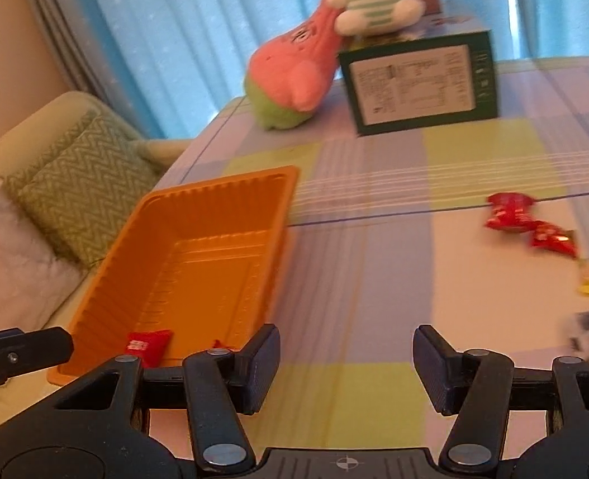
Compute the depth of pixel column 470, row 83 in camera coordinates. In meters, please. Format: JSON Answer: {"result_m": 0.489}
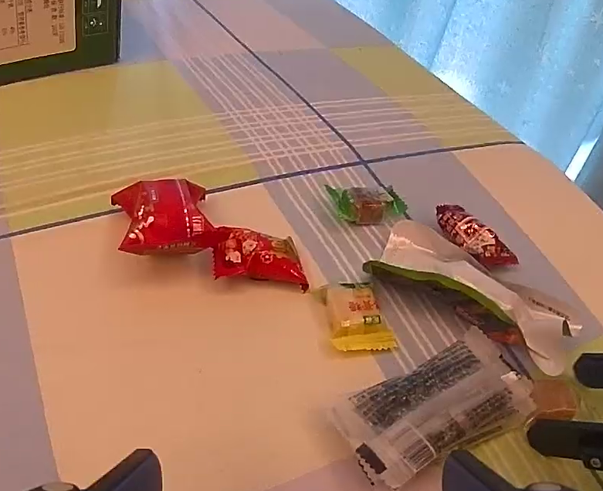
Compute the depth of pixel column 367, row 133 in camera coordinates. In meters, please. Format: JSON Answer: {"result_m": 0.410}
